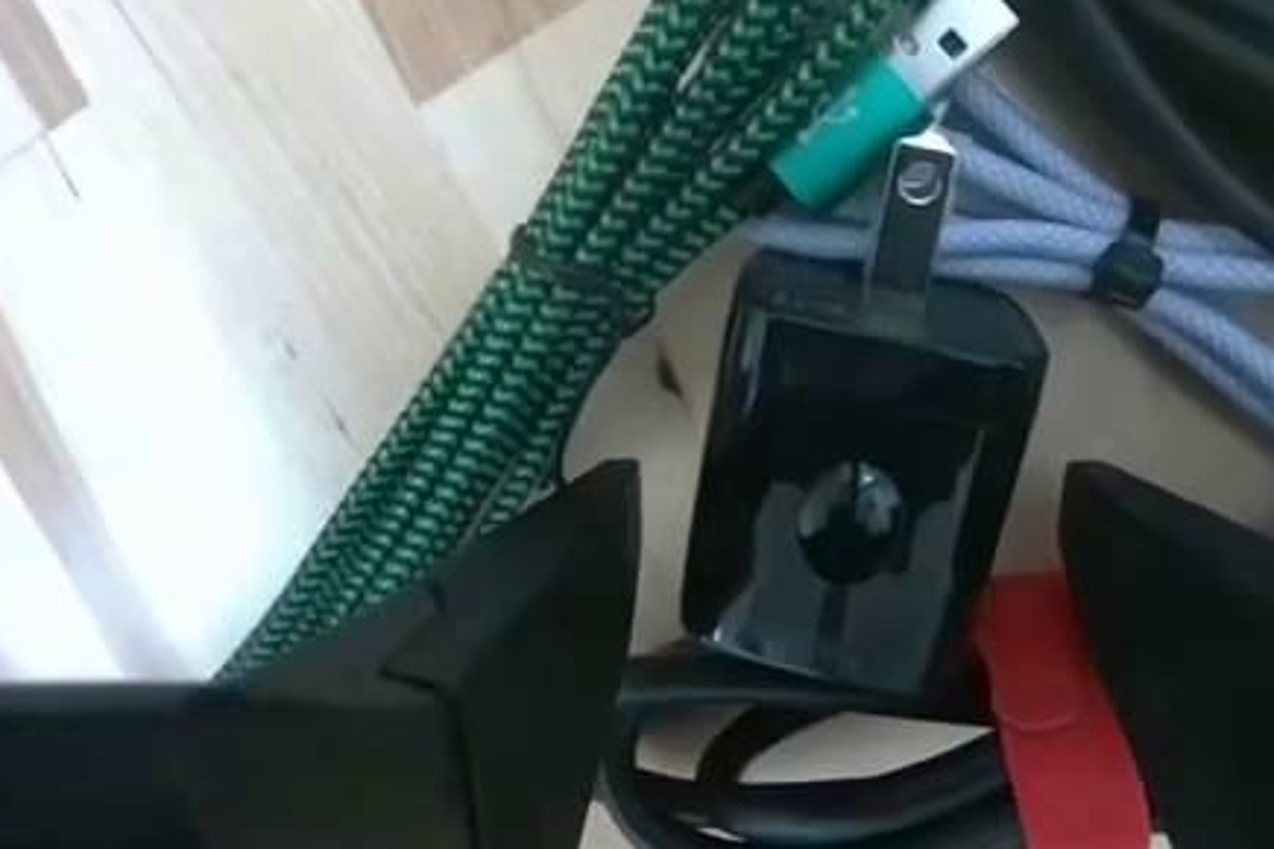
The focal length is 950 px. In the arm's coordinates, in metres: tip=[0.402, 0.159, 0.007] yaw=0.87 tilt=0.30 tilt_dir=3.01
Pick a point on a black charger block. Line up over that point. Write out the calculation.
Black charger block: at (856, 487)
Where the gripper would land: (856, 493)
Error right in the image: about 0.001 m
Error up in the image: about 0.005 m
Image right, in the arm's axes = (cos(yaw), sin(yaw)) = (cos(0.87), sin(0.87)) = (0.645, 0.764)
Image up, in the arm's axes = (-sin(yaw), cos(yaw)) = (-0.764, 0.645)
Move = error right * image right + error up * image up = 0.001 * (0.645, 0.764) + 0.005 * (-0.764, 0.645) = (-0.003, 0.004) m
Target = tip + move = (0.402, 0.159) + (-0.003, 0.004) = (0.399, 0.163) m
Length of the move = sqrt((-0.003)^2 + 0.004^2) = 0.005 m
Lined up already (within 0.02 m)? 0.005 < 0.02, so yes
